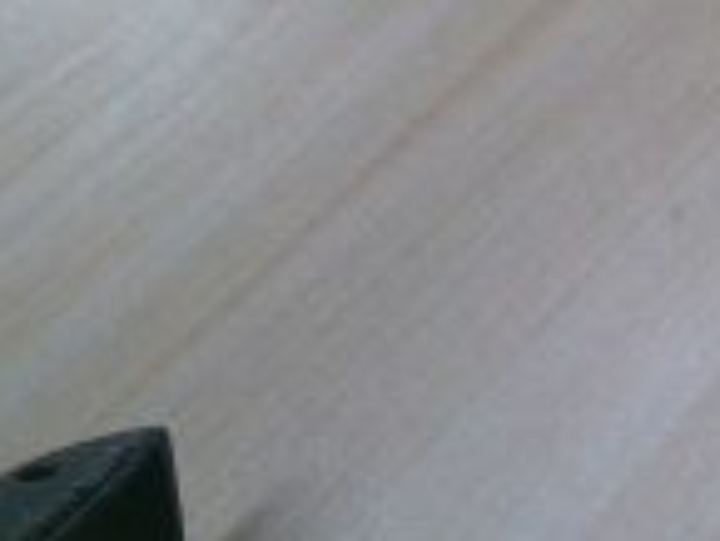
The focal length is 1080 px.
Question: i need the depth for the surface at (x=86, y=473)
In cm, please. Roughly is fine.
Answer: Approx. 8 centimeters.

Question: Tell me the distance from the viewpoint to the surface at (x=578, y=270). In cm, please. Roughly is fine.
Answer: Approx. 12 centimeters.

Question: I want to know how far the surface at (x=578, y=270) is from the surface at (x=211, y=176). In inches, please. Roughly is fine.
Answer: Approx. 2 inches.

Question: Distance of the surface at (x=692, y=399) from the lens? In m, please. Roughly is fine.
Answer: Approx. 0.11 meters.

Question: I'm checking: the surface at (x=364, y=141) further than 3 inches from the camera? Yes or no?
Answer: Yes.

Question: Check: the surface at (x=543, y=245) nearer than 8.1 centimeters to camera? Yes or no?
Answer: No.

